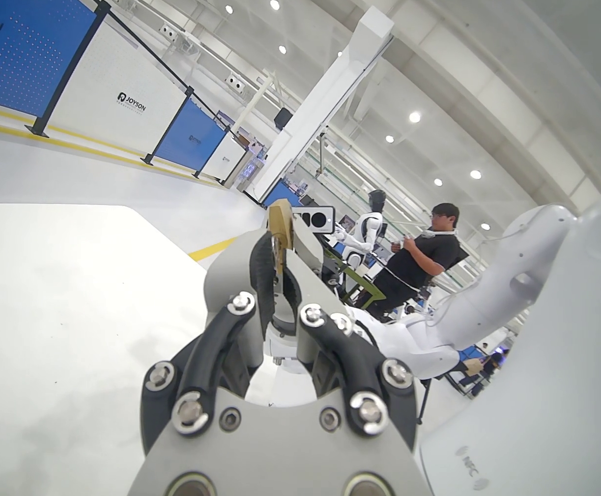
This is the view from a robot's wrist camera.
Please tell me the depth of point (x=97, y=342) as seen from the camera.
29.7 cm
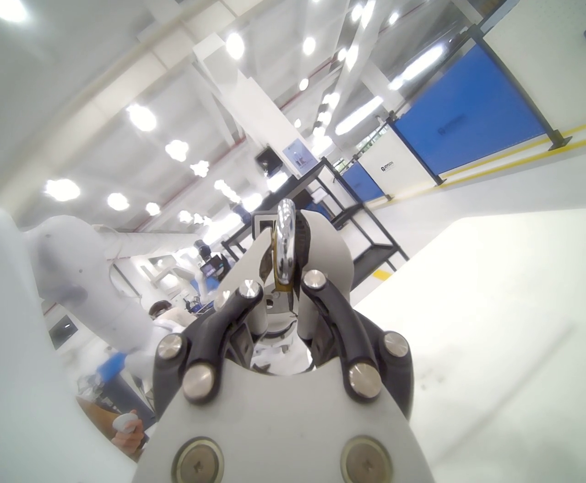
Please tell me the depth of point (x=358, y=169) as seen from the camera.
438.5 cm
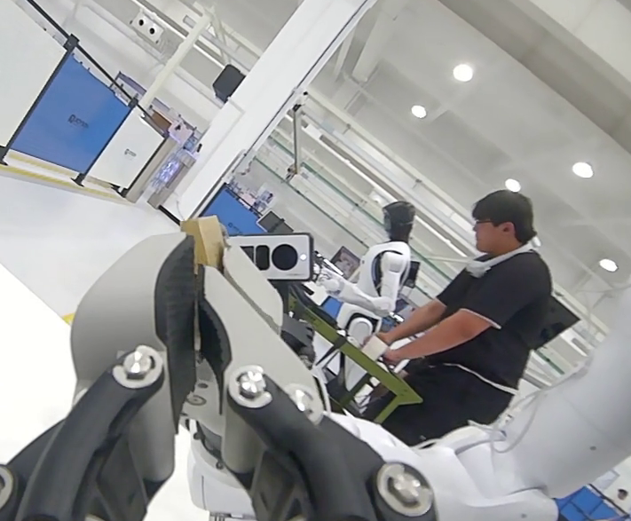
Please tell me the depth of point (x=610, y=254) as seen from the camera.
605.9 cm
